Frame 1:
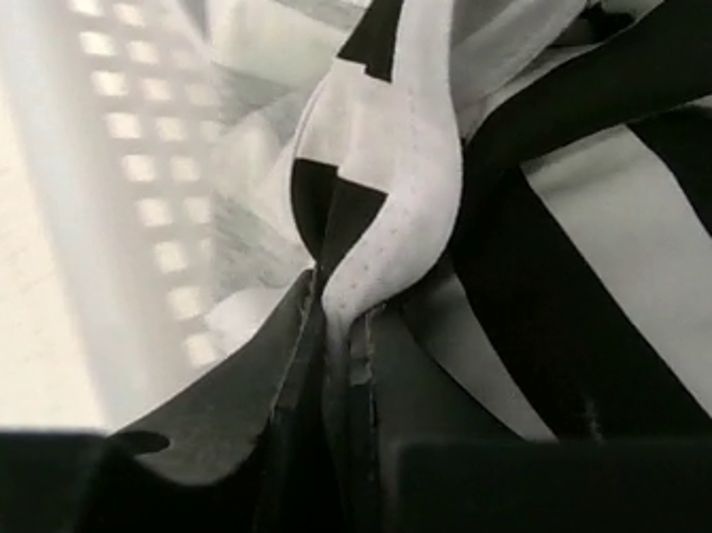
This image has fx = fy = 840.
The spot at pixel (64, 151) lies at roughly 173 millimetres from the camera.
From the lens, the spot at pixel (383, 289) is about 121 millimetres away.
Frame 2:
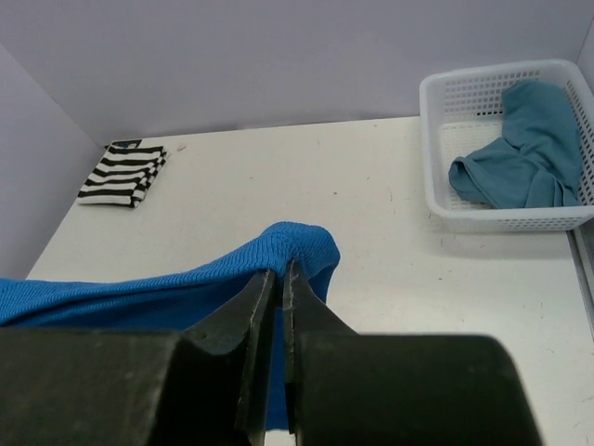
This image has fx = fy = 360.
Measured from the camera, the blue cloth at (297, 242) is 152 millimetres away.
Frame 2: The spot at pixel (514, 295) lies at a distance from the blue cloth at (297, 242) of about 517 millimetres.
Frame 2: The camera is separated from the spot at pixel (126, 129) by 1038 millimetres.
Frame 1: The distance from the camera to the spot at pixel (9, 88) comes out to 177 millimetres.
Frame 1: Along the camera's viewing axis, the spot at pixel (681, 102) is 144 millimetres out.
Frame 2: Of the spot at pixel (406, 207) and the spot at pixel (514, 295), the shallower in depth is the spot at pixel (514, 295).
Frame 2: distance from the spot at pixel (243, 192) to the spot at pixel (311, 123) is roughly 253 millimetres
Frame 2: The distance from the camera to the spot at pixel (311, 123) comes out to 901 millimetres.
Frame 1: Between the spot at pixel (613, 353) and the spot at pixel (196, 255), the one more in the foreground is the spot at pixel (613, 353).
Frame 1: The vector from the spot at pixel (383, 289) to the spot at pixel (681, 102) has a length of 67 millimetres.
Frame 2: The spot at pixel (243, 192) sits 815 millimetres from the camera.
